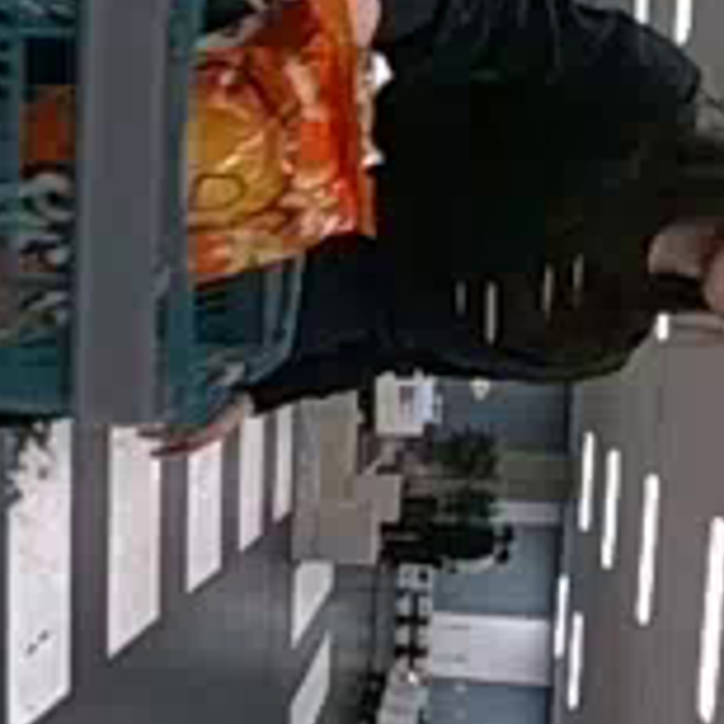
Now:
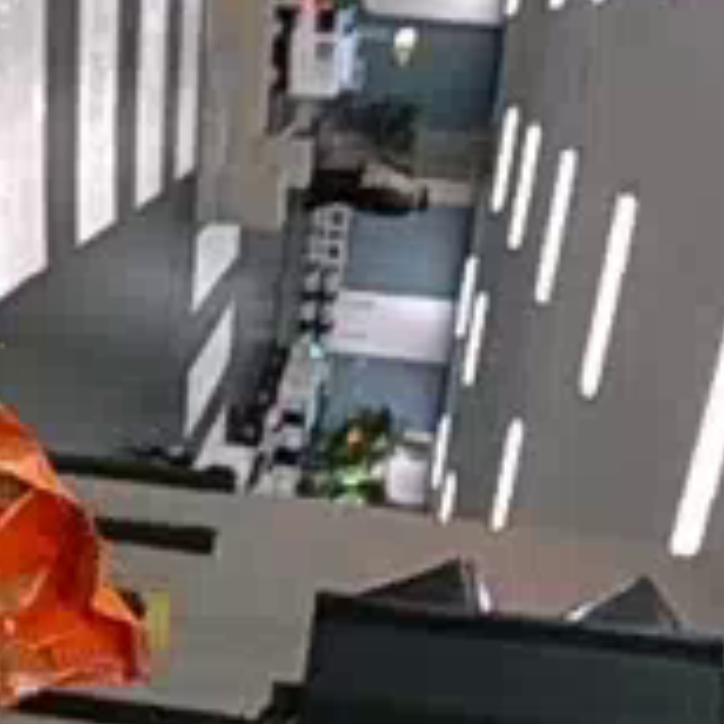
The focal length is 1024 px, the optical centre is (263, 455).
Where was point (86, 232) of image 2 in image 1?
[195, 580]
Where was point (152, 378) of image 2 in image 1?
[255, 714]
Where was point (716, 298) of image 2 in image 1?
out of view
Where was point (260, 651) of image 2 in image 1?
out of view
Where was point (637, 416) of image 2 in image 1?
out of view
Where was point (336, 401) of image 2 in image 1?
out of view
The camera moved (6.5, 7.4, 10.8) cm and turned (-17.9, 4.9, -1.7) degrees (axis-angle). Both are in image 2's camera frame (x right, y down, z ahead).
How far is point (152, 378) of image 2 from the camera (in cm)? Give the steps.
Same point in image 1: (255, 714)
Lens distortion: small
Without the rotation = (255, 714) rotated by (17.9, -4.9, 1.7) degrees = (165, 387)
Shift in x = 165 - 152 = 13 px
Pixels from centre = 165 - 263 = -98 px
Depth = (focal length * move right - pixels from centre * move ahead) / shift = (1024 * 6.5 - (-98) * 10.8) / 13 = (6656 - (-1058.4)) / 13 = 7714.4 / 13 = 593.4 cm
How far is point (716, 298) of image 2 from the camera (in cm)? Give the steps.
Same point in image 1: out of view, so can't triangulate
Depth ~ 438.2 cm
